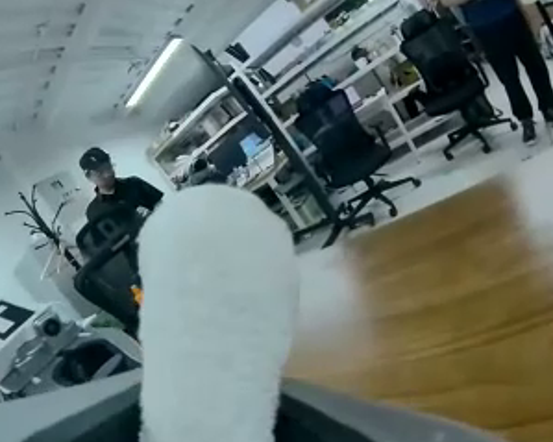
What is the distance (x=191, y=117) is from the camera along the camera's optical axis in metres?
3.523

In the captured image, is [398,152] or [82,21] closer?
[82,21]

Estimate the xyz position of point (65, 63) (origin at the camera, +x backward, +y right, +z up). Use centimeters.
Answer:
(-200.4, -194.8, 158.7)

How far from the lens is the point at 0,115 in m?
1.892

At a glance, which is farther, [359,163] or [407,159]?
[407,159]

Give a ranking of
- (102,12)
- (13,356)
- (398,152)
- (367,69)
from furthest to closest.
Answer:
(398,152) > (367,69) > (102,12) > (13,356)

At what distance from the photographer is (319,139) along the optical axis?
2.440 metres

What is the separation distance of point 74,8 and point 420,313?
9.705 feet

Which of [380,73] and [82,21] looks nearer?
[82,21]

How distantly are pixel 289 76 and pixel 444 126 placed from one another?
1750 mm

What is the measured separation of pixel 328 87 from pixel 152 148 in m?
2.697

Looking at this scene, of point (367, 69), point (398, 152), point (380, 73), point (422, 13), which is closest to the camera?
point (422, 13)

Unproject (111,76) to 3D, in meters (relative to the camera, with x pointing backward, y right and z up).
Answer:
(-3.002, -2.057, 1.947)

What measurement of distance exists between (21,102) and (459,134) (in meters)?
4.254

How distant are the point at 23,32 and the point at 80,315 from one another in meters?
2.389

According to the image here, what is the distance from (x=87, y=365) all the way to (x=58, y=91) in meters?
3.205

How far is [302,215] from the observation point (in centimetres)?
305.0

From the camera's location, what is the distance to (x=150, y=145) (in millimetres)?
3934

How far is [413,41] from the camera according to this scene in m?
2.202

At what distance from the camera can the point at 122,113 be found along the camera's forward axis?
374.0 cm

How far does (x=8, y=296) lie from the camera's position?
173.7 centimetres

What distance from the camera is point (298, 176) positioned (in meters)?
2.232

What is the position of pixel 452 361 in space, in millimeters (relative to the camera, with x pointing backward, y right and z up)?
(-252, 182, -135)
